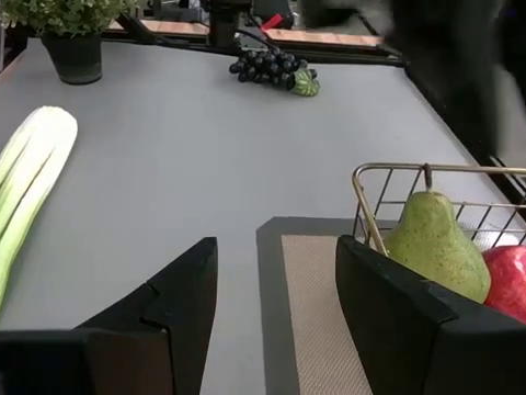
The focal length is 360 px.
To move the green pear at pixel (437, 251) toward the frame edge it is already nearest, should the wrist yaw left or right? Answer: left
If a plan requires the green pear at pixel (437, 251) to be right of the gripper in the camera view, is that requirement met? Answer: yes
